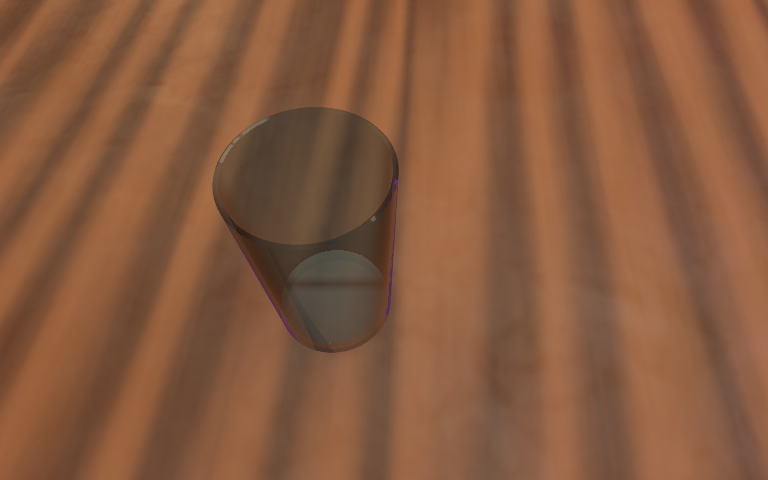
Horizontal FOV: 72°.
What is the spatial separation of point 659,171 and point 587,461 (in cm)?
18.4

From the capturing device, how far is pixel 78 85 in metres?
0.385

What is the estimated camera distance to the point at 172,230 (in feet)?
1.020

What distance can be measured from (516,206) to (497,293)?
60mm

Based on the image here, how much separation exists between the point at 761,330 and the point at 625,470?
4.16 inches

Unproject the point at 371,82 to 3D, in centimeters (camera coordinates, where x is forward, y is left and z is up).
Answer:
(37.8, 0.9, 11.2)

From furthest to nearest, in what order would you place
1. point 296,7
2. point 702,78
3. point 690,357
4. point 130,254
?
point 296,7 > point 702,78 > point 130,254 > point 690,357

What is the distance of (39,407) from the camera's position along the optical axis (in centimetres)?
25.5

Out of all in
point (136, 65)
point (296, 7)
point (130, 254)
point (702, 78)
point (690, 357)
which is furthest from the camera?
point (296, 7)

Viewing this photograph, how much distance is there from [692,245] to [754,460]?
0.369 feet

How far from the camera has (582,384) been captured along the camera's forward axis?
25.4 cm

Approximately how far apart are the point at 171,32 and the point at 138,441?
0.313 meters

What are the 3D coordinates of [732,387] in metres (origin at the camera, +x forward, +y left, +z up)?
(0.251, -0.165, -0.070)

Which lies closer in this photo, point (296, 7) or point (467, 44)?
point (467, 44)

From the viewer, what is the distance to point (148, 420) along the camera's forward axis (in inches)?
9.85

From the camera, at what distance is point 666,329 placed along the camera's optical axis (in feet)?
0.878

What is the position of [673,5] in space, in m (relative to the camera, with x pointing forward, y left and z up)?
(0.417, -0.227, 0.184)

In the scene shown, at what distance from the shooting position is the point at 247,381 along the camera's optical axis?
10.21 inches

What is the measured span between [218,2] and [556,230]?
331mm

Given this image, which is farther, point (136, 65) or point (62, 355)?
point (136, 65)

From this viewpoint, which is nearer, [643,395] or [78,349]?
[643,395]

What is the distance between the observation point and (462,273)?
11.39 inches

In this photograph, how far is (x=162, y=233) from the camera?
12.20 inches
